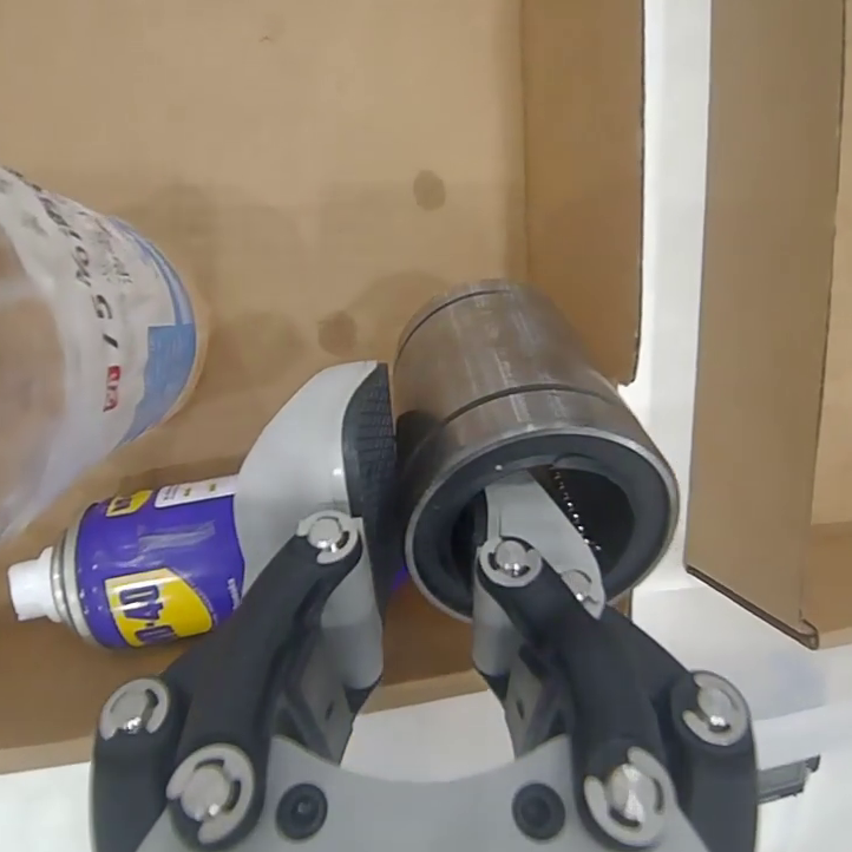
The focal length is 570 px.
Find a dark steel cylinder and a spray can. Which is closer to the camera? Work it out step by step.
Dark steel cylinder: at (496, 385), depth ≈ 11.6 cm
Spray can: at (150, 567), depth ≈ 14.9 cm
Compare the depths: 11.6 < 14.9
Closer: dark steel cylinder
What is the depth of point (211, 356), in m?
0.185
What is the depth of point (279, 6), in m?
0.173
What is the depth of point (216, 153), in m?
0.176
